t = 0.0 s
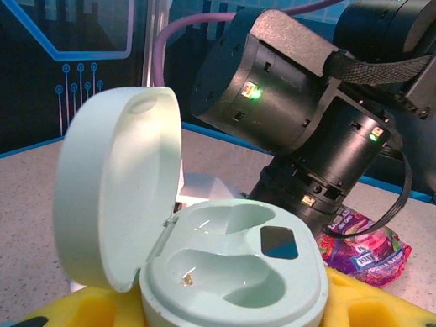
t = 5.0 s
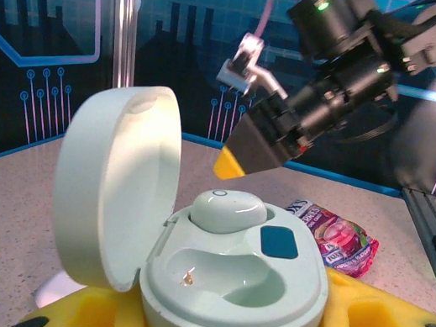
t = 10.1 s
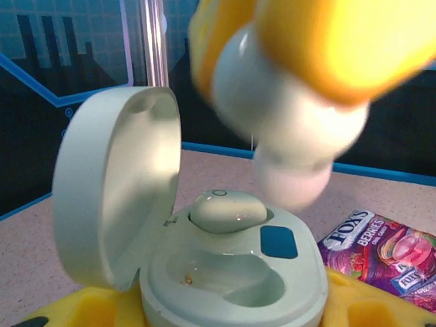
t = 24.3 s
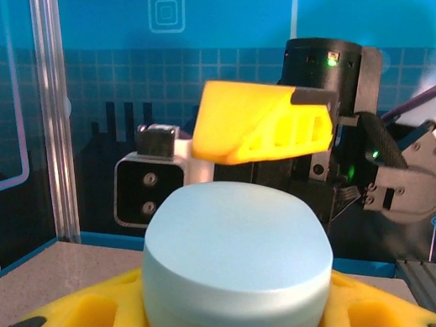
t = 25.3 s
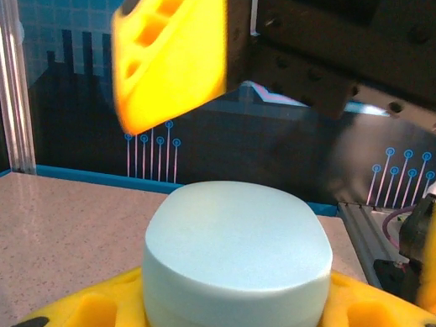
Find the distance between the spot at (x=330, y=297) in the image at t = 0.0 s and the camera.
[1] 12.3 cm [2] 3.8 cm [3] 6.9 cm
[3] 6.9 cm
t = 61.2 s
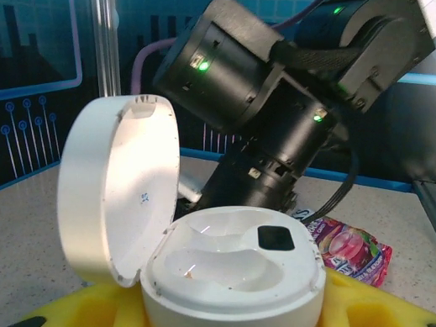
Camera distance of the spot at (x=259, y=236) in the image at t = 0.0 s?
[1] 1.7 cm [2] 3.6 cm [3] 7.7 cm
[3] 7.7 cm
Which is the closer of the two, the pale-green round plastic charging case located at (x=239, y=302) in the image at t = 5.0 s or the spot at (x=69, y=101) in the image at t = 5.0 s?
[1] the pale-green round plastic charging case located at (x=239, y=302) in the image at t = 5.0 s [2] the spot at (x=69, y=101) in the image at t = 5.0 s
[1] the pale-green round plastic charging case located at (x=239, y=302) in the image at t = 5.0 s
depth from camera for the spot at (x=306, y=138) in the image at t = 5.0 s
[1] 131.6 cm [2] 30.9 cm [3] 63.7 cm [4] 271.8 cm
[2] 30.9 cm
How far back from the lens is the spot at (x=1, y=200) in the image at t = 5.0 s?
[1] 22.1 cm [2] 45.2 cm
[2] 45.2 cm
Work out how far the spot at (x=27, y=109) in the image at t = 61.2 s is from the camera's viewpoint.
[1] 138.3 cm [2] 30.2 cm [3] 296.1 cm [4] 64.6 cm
[4] 64.6 cm
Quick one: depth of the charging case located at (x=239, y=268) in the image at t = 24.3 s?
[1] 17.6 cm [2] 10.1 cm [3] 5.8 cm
[3] 5.8 cm
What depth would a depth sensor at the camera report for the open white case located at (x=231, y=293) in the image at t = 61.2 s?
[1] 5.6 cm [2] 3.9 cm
[1] 5.6 cm
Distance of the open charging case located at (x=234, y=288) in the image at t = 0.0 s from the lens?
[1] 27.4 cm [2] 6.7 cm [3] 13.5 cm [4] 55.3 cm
[2] 6.7 cm
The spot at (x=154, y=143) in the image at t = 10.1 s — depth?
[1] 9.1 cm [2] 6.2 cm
[1] 9.1 cm
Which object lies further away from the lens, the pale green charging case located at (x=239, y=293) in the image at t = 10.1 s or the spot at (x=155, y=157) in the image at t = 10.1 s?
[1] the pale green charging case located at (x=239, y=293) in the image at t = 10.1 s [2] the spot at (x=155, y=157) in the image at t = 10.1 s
[2] the spot at (x=155, y=157) in the image at t = 10.1 s
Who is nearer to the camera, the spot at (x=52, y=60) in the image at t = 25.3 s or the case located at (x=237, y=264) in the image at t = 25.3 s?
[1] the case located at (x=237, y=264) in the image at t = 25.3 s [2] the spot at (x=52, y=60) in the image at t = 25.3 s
[1] the case located at (x=237, y=264) in the image at t = 25.3 s
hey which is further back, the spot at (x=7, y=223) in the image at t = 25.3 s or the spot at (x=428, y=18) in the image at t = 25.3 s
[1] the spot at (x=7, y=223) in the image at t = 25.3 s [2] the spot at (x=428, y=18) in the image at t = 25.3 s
[1] the spot at (x=7, y=223) in the image at t = 25.3 s
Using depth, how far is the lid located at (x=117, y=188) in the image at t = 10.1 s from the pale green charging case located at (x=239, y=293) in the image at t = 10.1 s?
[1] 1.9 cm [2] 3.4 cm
[2] 3.4 cm
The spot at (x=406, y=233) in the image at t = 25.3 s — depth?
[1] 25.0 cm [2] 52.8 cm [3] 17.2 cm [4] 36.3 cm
[4] 36.3 cm
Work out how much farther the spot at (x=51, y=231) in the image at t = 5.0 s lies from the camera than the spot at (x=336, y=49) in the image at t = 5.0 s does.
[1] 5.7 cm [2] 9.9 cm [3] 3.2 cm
[2] 9.9 cm
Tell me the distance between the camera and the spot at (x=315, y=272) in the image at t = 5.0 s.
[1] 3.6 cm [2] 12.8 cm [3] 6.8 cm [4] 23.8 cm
[3] 6.8 cm
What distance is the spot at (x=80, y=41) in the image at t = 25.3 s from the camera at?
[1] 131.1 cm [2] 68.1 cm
[2] 68.1 cm
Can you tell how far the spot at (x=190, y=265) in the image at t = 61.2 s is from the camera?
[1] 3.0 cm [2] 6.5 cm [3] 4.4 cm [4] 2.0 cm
[2] 6.5 cm
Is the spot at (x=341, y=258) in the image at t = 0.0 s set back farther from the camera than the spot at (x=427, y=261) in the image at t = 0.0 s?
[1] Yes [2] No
[2] No
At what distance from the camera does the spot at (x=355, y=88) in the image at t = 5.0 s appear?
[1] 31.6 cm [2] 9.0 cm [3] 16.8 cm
[1] 31.6 cm
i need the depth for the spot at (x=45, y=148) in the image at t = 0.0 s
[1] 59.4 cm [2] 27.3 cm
[1] 59.4 cm
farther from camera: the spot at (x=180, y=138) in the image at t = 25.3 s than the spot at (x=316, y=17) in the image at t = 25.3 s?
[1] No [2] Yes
[2] Yes
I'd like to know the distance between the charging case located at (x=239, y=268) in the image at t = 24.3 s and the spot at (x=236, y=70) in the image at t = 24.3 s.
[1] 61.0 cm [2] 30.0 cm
[1] 61.0 cm
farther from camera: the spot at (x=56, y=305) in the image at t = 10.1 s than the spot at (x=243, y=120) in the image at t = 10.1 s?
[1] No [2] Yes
[2] Yes
